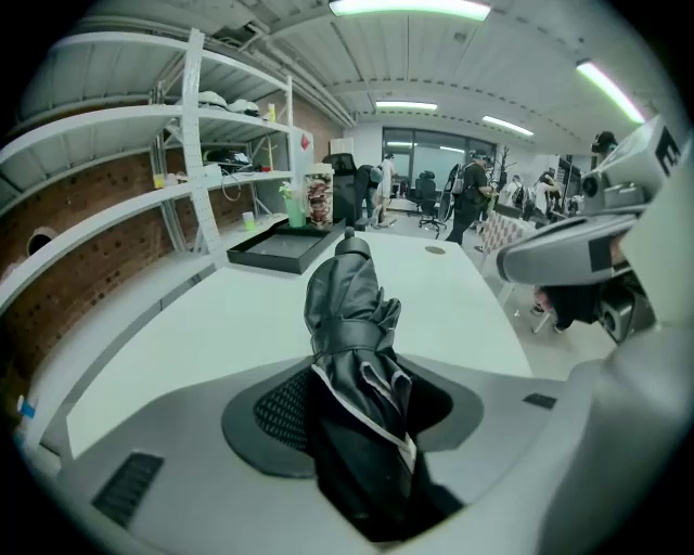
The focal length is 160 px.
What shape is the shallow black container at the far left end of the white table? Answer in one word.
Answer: Rectangular
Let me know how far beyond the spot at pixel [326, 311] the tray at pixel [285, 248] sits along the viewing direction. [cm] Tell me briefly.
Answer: Estimated 32.4cm.
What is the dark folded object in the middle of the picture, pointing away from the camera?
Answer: A folded black umbrella
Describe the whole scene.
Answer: This is a wide fisheye view of a busy indoor workspace with a white table in front and metal shelves against a brick wall on the left. A folded black umbrella is in the foreground, with pale robot-like equipment on the right. Several people and office chairs are in the background under bright ceiling lights.
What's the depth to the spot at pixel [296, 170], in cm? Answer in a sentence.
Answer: The camera is 149.4cm from the spot at pixel [296, 170].
